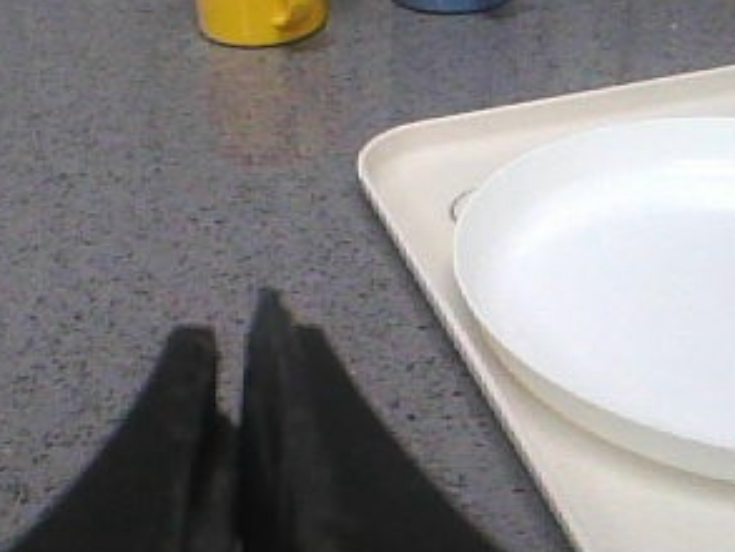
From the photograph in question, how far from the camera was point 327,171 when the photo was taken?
504 millimetres

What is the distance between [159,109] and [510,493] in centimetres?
28.8

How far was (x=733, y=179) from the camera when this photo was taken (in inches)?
18.49

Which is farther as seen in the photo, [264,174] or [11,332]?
[264,174]

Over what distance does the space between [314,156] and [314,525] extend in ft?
1.432

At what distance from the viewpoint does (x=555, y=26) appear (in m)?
0.623

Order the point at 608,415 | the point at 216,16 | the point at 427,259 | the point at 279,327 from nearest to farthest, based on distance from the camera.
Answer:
1. the point at 279,327
2. the point at 608,415
3. the point at 427,259
4. the point at 216,16

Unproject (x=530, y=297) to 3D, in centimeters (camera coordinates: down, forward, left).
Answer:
(0.7, 41.8, -5.4)

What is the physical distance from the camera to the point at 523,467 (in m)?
0.356

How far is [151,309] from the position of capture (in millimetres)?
424

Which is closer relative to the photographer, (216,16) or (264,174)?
(264,174)

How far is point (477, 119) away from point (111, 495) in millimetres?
436

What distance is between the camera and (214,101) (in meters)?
0.565

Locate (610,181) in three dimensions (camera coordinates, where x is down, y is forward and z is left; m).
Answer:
(-0.036, 0.470, -0.091)

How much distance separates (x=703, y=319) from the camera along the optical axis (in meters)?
0.405

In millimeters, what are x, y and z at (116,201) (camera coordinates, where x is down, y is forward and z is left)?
(-29, 489, 101)

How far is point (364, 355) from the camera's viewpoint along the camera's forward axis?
1.311ft

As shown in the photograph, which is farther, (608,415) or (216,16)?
(216,16)

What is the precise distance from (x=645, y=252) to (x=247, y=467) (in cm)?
34.2

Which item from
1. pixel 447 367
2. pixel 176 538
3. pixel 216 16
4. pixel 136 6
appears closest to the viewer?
pixel 176 538

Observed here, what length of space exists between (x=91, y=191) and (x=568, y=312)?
0.204 metres

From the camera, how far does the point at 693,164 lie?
47.5 cm

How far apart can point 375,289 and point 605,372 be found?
8.6cm
